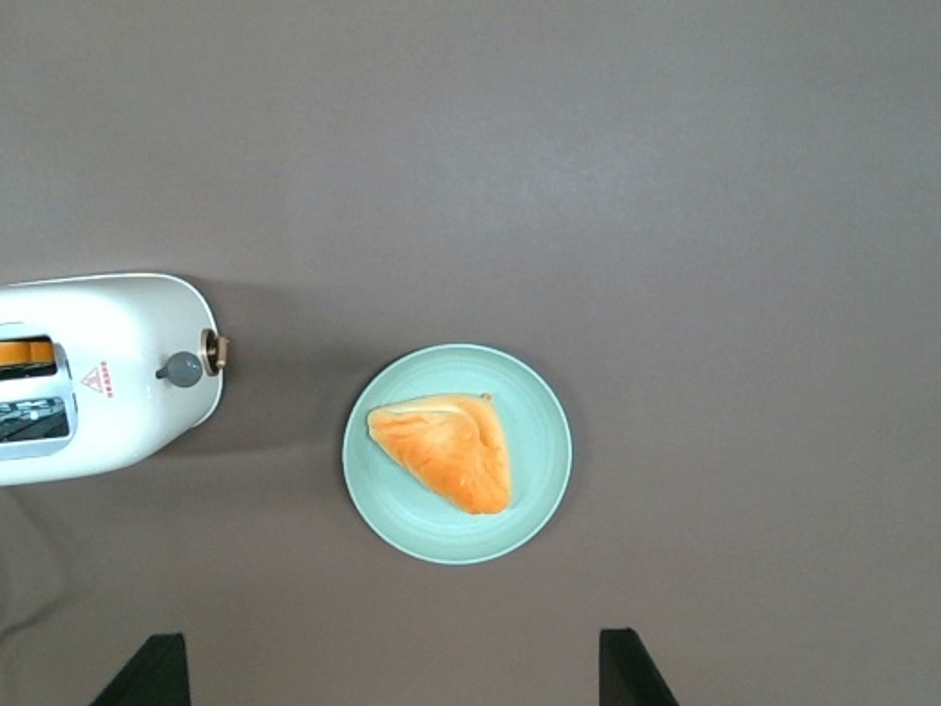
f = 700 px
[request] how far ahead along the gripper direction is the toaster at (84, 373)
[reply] Approx. 29.8 cm
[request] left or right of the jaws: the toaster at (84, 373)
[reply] Left
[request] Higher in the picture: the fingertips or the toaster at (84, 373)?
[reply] The toaster at (84, 373)
